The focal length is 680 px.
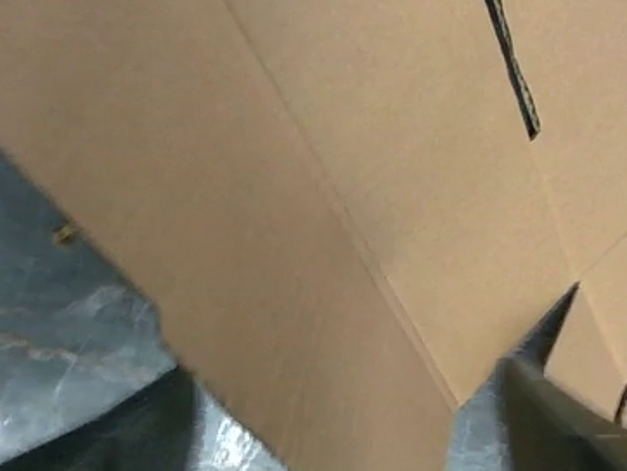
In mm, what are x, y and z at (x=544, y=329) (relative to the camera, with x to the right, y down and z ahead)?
(78, 32, 224)

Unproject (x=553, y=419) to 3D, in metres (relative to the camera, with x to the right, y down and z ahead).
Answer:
(0.039, 0.030, 0.106)

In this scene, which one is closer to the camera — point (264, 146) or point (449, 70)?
point (264, 146)

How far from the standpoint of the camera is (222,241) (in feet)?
0.513

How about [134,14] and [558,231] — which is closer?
[134,14]

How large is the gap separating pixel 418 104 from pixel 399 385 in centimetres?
7.6

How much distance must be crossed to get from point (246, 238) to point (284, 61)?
4.1 centimetres

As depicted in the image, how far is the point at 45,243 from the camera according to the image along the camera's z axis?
0.144m

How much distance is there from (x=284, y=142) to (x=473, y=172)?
60 mm

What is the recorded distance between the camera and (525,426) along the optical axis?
0.124 metres

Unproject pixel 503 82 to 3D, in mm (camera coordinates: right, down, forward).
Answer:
(52, -42, 189)

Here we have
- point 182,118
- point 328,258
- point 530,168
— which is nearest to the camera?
point 182,118

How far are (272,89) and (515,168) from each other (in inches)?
3.20

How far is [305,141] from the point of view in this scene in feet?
0.533

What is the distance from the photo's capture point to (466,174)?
7.47 inches

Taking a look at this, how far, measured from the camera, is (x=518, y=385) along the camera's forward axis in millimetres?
130

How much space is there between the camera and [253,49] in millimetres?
153

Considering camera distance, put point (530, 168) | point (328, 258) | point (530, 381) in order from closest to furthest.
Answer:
point (530, 381)
point (328, 258)
point (530, 168)

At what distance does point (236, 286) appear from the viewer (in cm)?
15.9

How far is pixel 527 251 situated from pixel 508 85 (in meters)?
0.052

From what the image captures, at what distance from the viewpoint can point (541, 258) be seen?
214mm

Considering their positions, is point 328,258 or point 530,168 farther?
point 530,168

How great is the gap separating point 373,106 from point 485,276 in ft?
0.218
